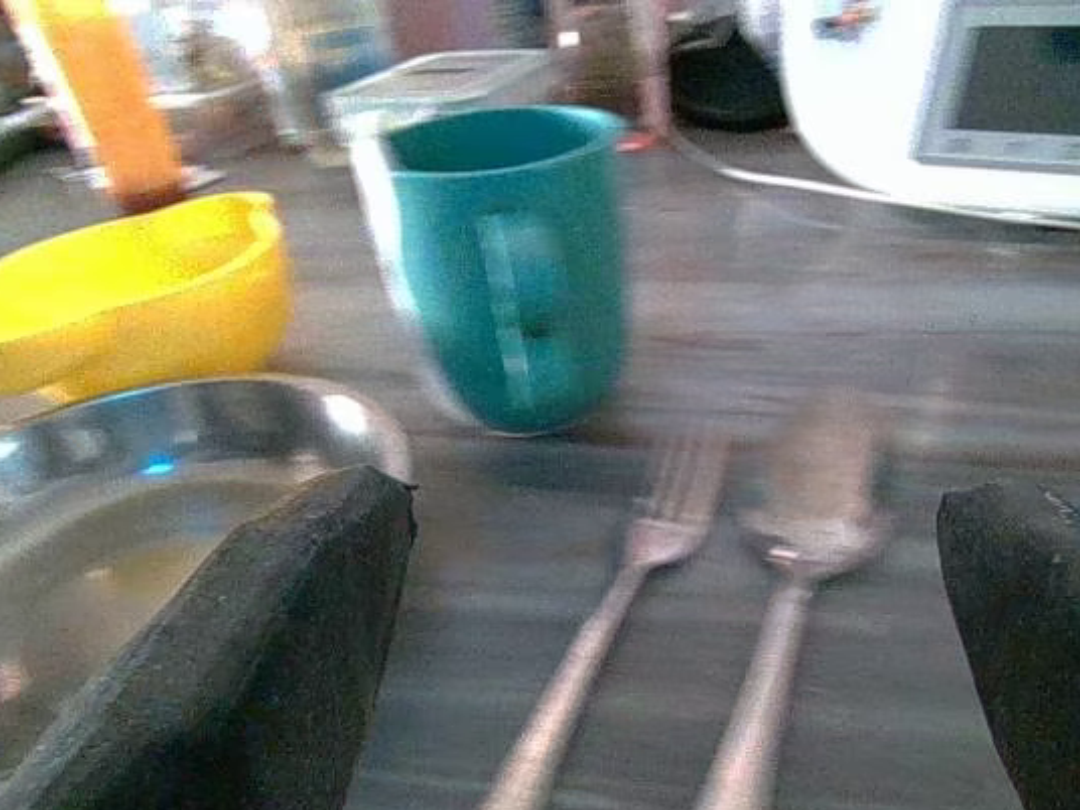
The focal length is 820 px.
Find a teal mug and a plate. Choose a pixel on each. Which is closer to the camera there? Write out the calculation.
Teal mug: at (504, 260), depth ≈ 22.0 cm
Plate: at (115, 492), depth ≈ 25.1 cm
Comparison: 22.0 < 25.1
Answer: teal mug
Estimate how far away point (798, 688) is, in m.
0.18
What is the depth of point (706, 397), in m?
0.28
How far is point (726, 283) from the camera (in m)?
0.35
